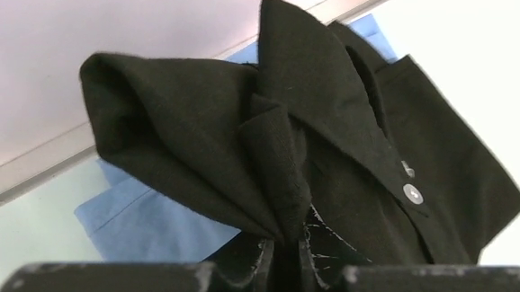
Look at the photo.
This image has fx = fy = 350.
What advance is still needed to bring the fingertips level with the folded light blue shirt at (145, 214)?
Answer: 4.2 centimeters.
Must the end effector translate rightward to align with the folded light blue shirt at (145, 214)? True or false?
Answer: False
